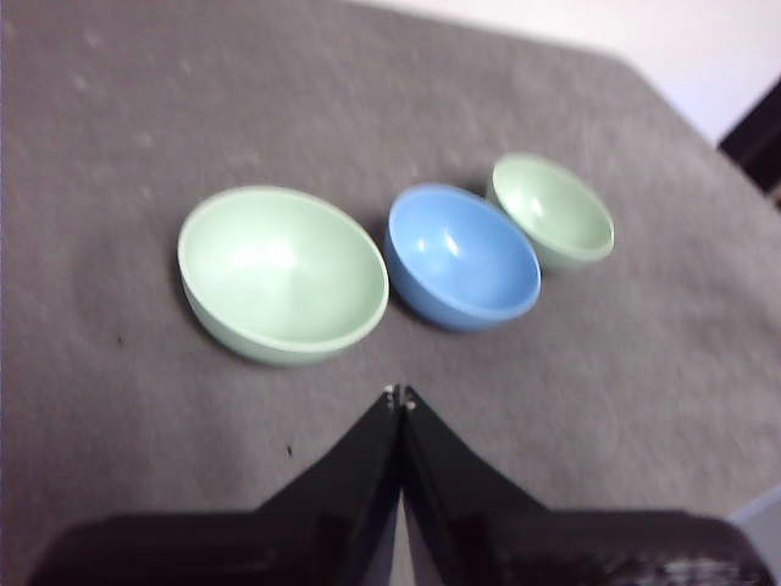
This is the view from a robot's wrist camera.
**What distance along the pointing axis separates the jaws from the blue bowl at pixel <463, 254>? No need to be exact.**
36 centimetres

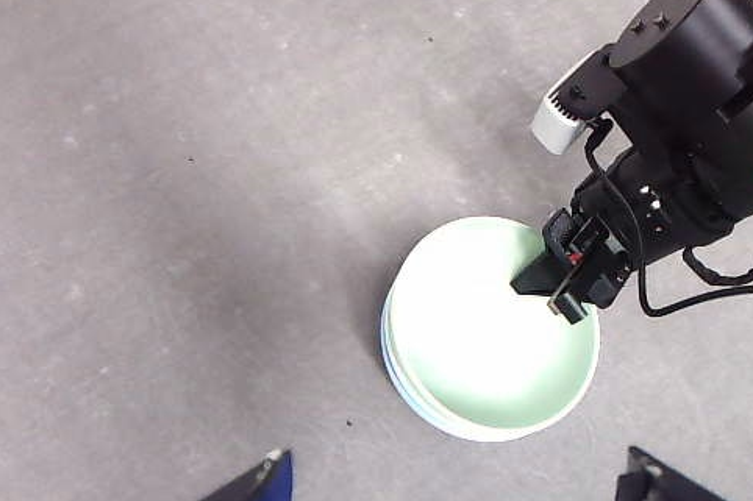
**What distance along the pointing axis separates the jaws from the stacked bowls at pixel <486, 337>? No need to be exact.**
31 centimetres

